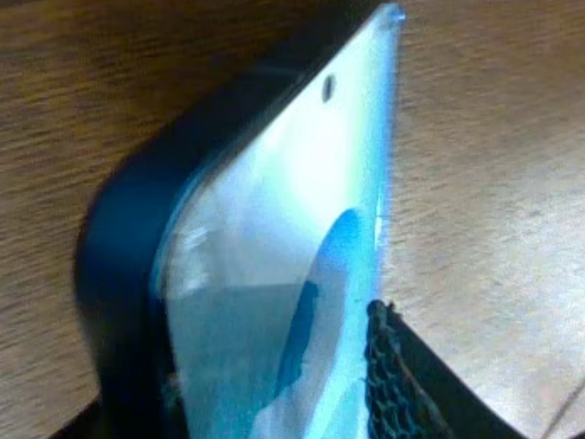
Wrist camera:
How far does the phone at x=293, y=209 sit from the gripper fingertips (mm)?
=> Distance is 28 millimetres.
